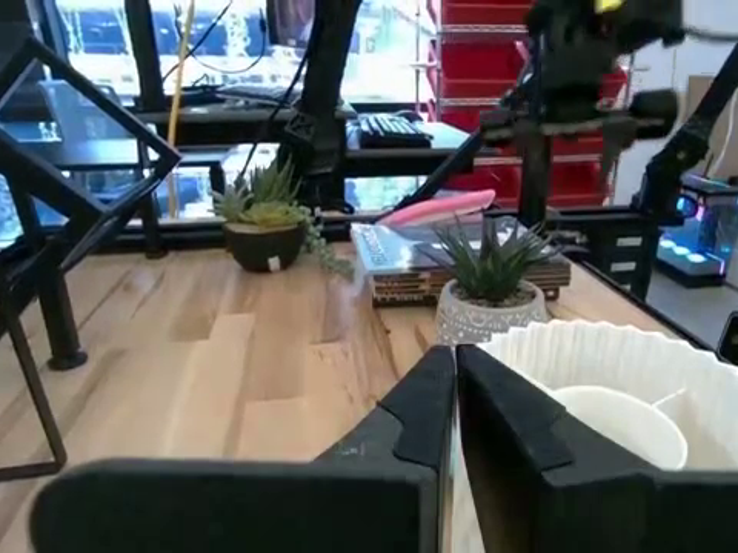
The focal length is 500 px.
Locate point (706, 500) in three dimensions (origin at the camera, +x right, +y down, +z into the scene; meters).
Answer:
(0.024, 0.016, 0.033)

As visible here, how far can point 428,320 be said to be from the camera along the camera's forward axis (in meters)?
0.572

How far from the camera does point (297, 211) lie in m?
0.729

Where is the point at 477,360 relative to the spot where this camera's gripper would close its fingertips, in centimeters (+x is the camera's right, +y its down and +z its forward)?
(0.1, -0.4, -1.4)

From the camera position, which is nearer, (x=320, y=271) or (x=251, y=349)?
(x=251, y=349)

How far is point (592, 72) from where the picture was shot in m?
0.473

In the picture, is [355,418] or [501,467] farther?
[355,418]

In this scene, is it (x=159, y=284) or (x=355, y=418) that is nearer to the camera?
(x=355, y=418)

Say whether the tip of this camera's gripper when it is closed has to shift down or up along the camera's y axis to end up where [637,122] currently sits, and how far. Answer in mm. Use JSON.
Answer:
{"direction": "up", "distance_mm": 170}

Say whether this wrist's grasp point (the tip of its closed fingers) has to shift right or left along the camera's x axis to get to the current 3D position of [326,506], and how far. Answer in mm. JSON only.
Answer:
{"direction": "left", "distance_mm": 22}

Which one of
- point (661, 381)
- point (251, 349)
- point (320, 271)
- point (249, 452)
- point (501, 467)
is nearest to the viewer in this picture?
point (501, 467)

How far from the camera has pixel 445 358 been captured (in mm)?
95

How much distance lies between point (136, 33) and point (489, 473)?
1315 mm

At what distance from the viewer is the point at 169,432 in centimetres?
41.5

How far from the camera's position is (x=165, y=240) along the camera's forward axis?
81.5 centimetres

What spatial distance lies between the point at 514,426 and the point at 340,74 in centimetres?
65.2

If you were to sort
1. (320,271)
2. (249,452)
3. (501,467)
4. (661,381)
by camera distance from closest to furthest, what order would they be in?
(501,467)
(661,381)
(249,452)
(320,271)

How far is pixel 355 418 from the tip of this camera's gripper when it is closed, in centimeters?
32.1

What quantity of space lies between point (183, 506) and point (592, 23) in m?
0.564

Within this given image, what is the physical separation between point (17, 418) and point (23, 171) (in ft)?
0.681

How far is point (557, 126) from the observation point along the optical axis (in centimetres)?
49.6

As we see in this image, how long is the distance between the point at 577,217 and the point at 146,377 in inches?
29.05

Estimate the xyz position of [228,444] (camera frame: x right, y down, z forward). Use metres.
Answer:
(-0.109, 0.132, 0.397)

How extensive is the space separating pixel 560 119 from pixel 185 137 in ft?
3.259

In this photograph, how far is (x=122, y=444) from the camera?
0.401 metres

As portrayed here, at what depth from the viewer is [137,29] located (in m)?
1.135

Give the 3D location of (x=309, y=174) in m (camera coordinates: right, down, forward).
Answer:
(-0.080, -0.142, 0.702)
